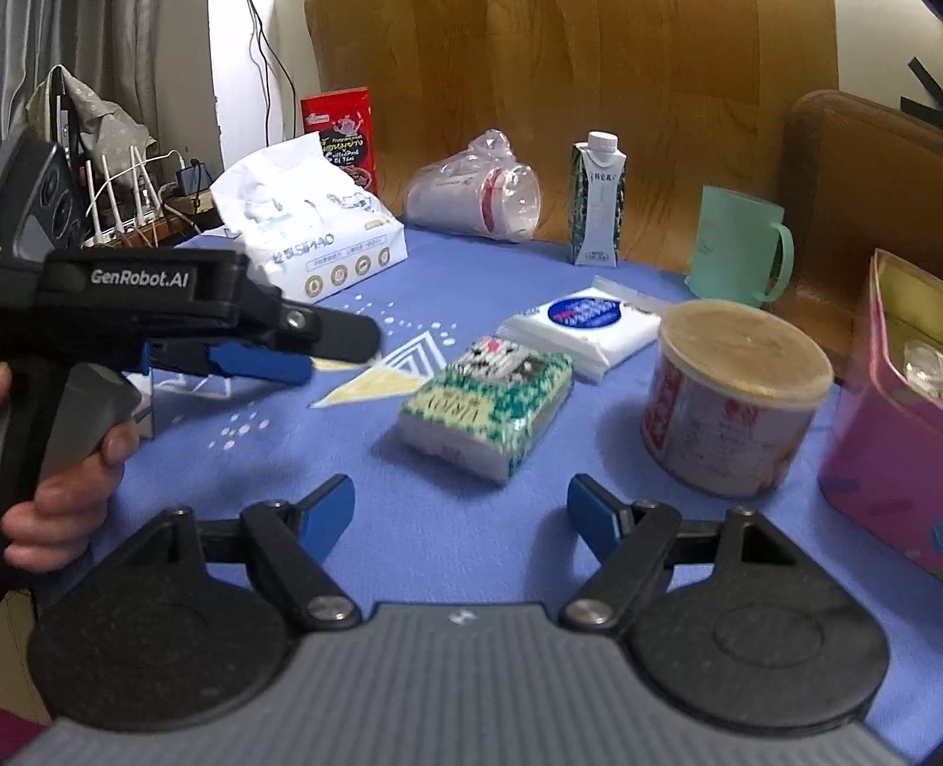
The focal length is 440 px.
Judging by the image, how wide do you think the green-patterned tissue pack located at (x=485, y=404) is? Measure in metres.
About 0.054m.
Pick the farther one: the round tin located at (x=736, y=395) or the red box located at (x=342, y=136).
The red box.
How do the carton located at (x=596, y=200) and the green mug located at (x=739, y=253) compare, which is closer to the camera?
The green mug.
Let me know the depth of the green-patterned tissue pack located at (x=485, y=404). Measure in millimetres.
About 180mm.
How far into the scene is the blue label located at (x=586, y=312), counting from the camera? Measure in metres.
About 0.272m.
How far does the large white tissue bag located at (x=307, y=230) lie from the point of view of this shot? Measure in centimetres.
About 31.3cm.
